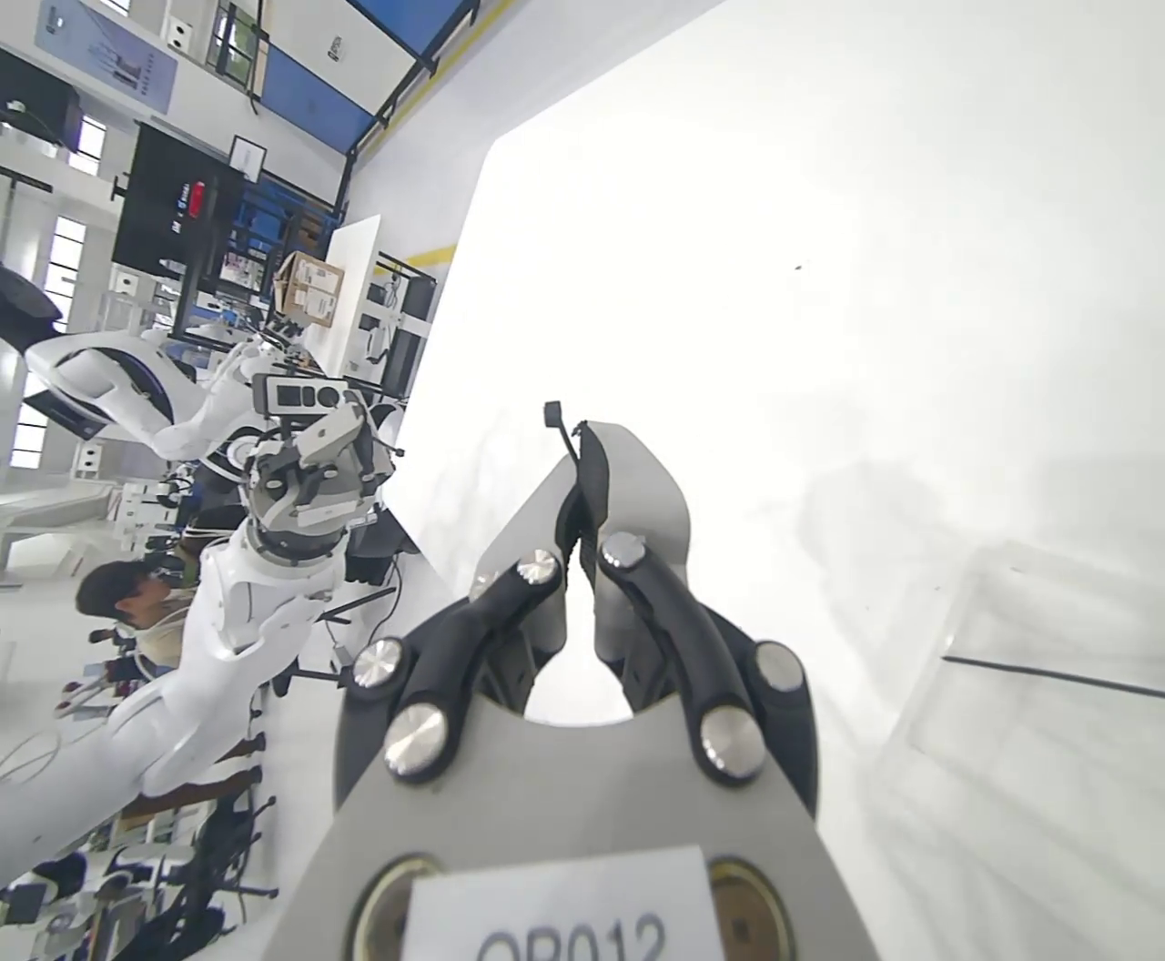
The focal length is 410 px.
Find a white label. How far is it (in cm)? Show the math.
Location: (644, 905)
Endpoints: (410, 904), (712, 904)
Size in the image = 712 - 410 = 302 px
True size ≈ 3.3 cm
Distance = focal length * true size / size in the image = 410 * 3.3 / 302 = 4.5 cm
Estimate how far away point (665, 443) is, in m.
0.29
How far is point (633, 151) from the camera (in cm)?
37.3
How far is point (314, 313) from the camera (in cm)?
153.1
